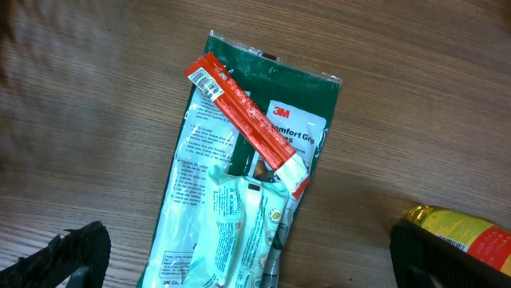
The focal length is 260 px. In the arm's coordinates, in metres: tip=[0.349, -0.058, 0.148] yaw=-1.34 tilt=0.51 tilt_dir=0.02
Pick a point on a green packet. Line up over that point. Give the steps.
Green packet: at (293, 93)
Spot straight below the gripper: (238, 190)
Gap right in the picture ≈ 0.055 m
Gap up in the picture ≈ 0.092 m
Picture right, in the arm's axes = (cos(yaw), sin(yaw)) = (cos(-1.34), sin(-1.34)) = (0.229, -0.973)
Picture up, in the arm's axes = (-sin(yaw), cos(yaw)) = (0.973, 0.229)
Move = gap right * picture right + gap up * picture up = 0.055 * (0.229, -0.973) + 0.092 * (0.973, 0.229) = (0.102, -0.032) m
Goal = tip + move = (0.349, -0.058) + (0.102, -0.032) = (0.451, -0.090) m
Distance to move = sqrt(0.102^2 + (-0.032)^2) = 0.107 m
Lined up before the move (within 0.02 m)? 0.107 >= 0.02, so no
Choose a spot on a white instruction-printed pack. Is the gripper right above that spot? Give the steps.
White instruction-printed pack: at (217, 214)
Spot straight below the gripper: (238, 190)
Gap right in the picture ≈ -0.017 m
Gap up in the picture ≈ -0.019 m
Picture right, in the arm's axes = (cos(yaw), sin(yaw)) = (cos(-1.34), sin(-1.34)) = (0.229, -0.973)
Picture up, in the arm's axes = (-sin(yaw), cos(yaw)) = (0.973, 0.229)
Move = gap right * picture right + gap up * picture up = -0.017 * (0.229, -0.973) + (-0.019) * (0.973, 0.229) = (-0.022, 0.012) m
Goal = tip + move = (0.349, -0.058) + (-0.022, 0.012) = (0.327, -0.046) m
Distance to move = sqrt((-0.022)^2 + 0.012^2) = 0.025 m
Lined up (within 0.02 m)? 0.025 >= 0.02, so no
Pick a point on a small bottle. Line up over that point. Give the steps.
Small bottle: at (474, 235)
Spot straight below the gripper: (238, 190)
Gap right in the picture ≈ 0.195 m
Gap up in the picture ≈ -0.035 m
Picture right, in the arm's axes = (cos(yaw), sin(yaw)) = (cos(-1.34), sin(-1.34)) = (0.229, -0.973)
Picture up, in the arm's axes = (-sin(yaw), cos(yaw)) = (0.973, 0.229)
Move = gap right * picture right + gap up * picture up = 0.195 * (0.229, -0.973) + (-0.035) * (0.973, 0.229) = (0.011, -0.198) m
Goal = tip + move = (0.349, -0.058) + (0.011, -0.198) = (0.360, -0.256) m
Distance to move = sqrt(0.011^2 + (-0.198)^2) = 0.198 m
Lined up before the move (within 0.02 m)? 0.198 >= 0.02, so no
